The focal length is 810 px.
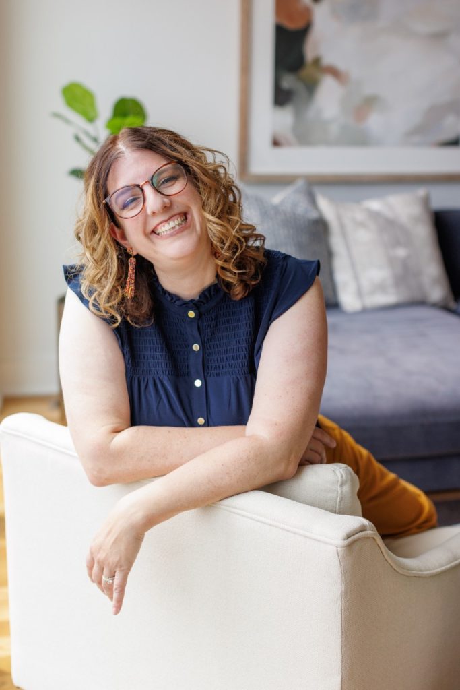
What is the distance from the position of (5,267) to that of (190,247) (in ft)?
8.64

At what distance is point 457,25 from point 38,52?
2099mm

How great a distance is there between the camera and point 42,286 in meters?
4.01

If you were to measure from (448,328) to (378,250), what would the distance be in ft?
1.98

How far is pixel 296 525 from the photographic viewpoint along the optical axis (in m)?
1.15

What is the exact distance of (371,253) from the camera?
3684 millimetres

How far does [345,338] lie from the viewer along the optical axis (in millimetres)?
3137

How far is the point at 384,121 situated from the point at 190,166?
2864 mm

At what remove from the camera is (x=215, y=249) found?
161cm

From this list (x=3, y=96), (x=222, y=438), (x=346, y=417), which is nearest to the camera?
(x=222, y=438)

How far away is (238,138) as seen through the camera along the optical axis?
4047 millimetres

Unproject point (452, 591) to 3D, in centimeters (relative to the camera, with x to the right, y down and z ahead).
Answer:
(38, 42, 138)

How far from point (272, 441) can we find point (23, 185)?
2894mm

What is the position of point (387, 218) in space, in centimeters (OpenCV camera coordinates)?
(74, -59, 380)

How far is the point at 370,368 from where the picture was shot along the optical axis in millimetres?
2756

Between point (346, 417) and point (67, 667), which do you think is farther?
point (346, 417)

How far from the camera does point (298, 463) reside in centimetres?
139

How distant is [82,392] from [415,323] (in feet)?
7.06

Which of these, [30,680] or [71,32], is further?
[71,32]

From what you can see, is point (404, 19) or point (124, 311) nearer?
point (124, 311)

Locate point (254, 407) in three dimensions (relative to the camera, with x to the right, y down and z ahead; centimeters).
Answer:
(4, 11, 146)

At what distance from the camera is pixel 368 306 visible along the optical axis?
12.0 feet

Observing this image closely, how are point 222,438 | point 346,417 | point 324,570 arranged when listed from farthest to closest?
point 346,417, point 222,438, point 324,570
